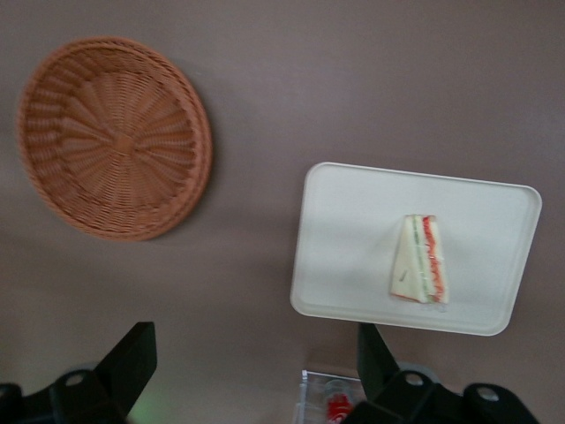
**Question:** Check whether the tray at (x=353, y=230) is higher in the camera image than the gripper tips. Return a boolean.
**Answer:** True.

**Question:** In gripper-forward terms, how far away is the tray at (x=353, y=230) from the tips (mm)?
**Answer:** 402 mm.

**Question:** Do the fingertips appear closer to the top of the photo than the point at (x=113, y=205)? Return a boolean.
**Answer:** False.

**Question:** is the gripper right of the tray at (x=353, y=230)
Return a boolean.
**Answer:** False

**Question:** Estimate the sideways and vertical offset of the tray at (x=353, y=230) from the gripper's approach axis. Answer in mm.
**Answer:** 128 mm right; 37 mm down.

